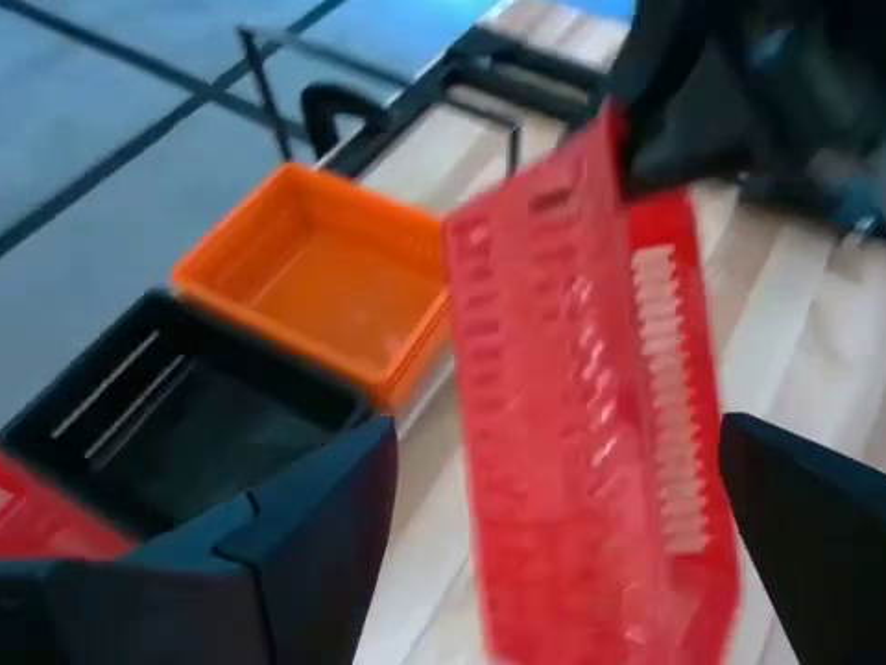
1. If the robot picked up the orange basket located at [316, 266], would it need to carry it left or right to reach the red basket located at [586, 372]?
right
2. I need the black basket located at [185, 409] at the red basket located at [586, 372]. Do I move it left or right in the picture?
right
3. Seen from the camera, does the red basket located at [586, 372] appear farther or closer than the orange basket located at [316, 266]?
closer
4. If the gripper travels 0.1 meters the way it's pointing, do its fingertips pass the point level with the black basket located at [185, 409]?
nope
